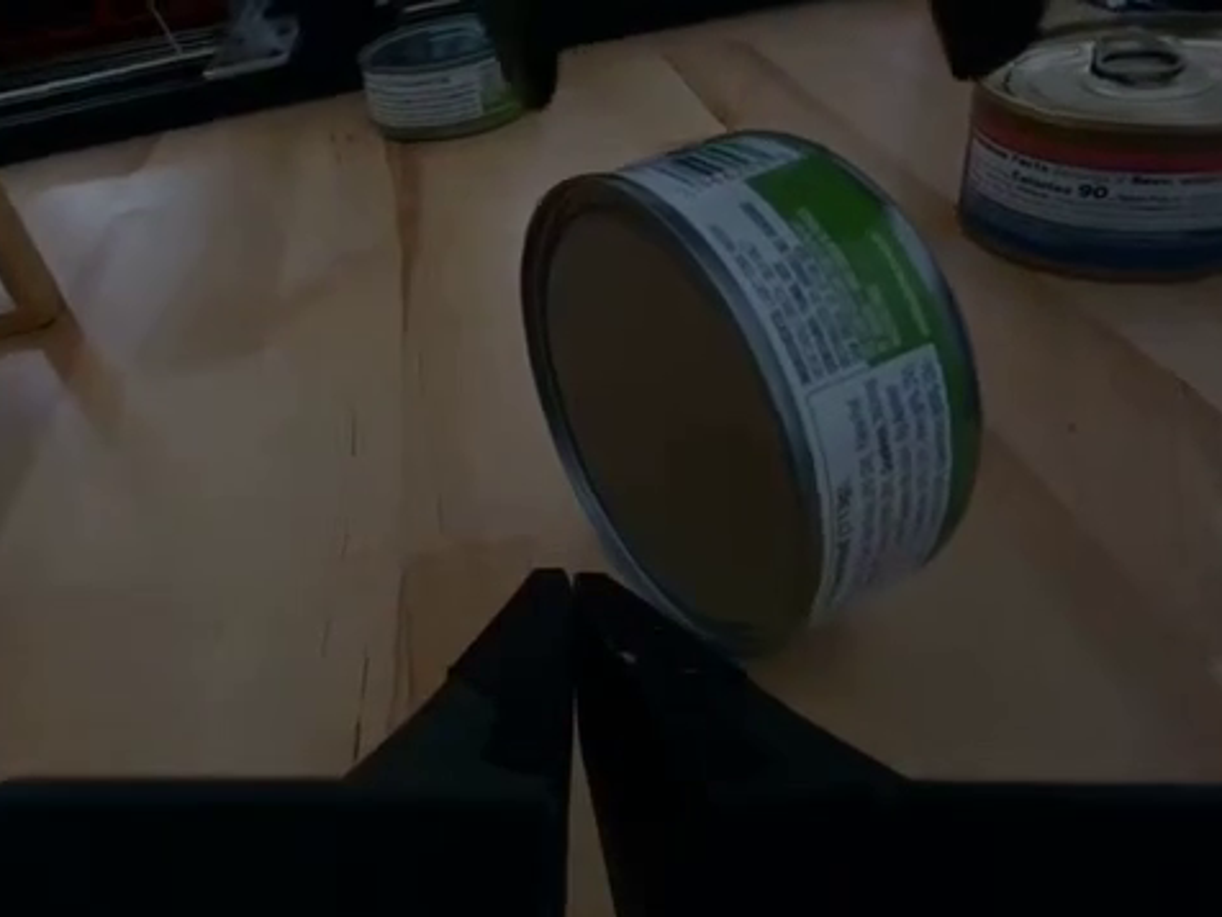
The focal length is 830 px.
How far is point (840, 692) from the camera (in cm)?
14.6
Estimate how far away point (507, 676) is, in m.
0.074
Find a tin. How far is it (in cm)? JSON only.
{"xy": [753, 360], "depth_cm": 9.8}
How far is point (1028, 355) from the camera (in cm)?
20.6
